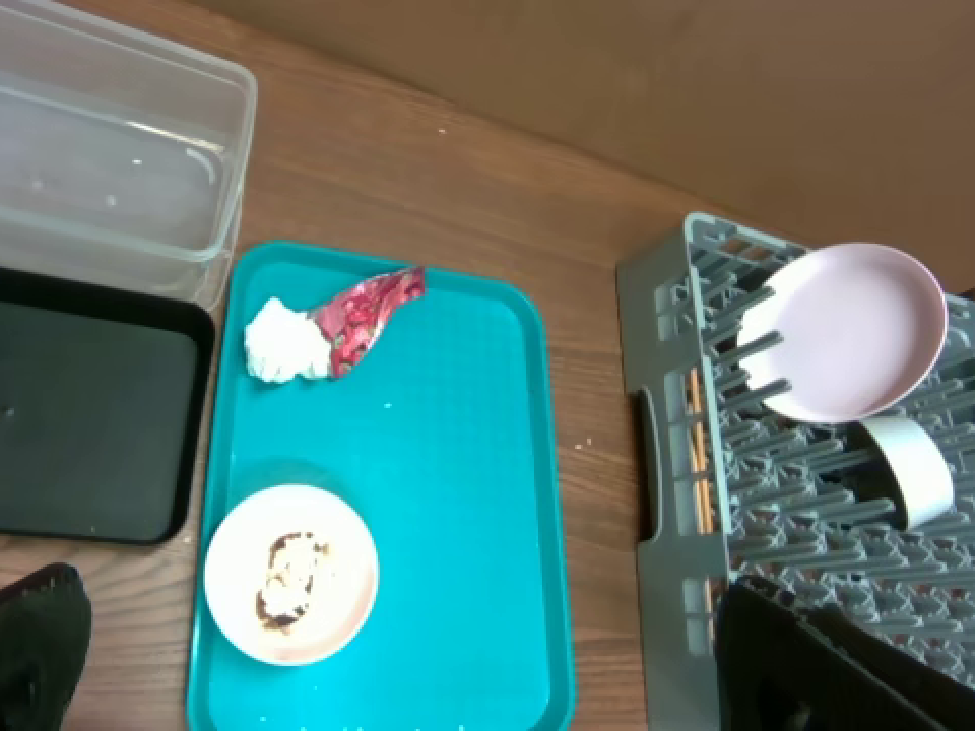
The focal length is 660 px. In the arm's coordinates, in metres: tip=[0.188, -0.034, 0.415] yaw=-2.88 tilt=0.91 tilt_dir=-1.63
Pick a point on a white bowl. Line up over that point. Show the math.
White bowl: pixel (289, 508)
Spot straight below the gripper: (176, 631)
Offset right in the picture ≈ 0.066 m
Offset up in the picture ≈ 0.085 m
Picture right, in the arm's axes = (cos(yaw), sin(yaw)) = (cos(-2.88), sin(-2.88)) = (-0.966, -0.259)
Picture up, in the arm's axes = (-sin(yaw), cos(yaw)) = (0.259, -0.966)
Move = offset right * picture right + offset up * picture up = 0.066 * (-0.966, -0.259) + 0.085 * (0.259, -0.966) = (-0.042, -0.099) m
Goal = tip + move = (0.188, -0.034) + (-0.042, -0.099) = (0.146, -0.133) m
Length of the move = sqrt((-0.042)^2 + (-0.099)^2) = 0.108 m
Already lined up (within 0.02 m)? 0.108 >= 0.02, so no
